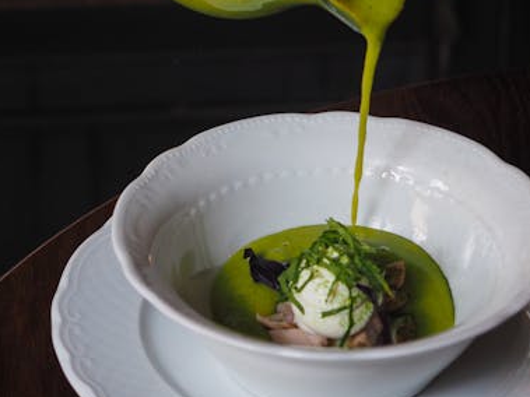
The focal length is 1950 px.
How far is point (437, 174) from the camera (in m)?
0.936
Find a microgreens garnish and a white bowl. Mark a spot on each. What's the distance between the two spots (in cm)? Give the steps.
Microgreens garnish: pixel (341, 269), depth: about 86.7 cm
White bowl: pixel (309, 192), depth: about 95.3 cm
Difference in the image plane: about 3.2 cm
Depth difference = 95.3 - 86.7 = 8.6 cm
Straight-line distance = sqrt(difference in the image plane^2 + depth difference^2) = sqrt(3.2^2 + 8.6^2) = 9.2 cm
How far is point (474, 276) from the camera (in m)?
0.896
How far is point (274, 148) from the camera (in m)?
0.949
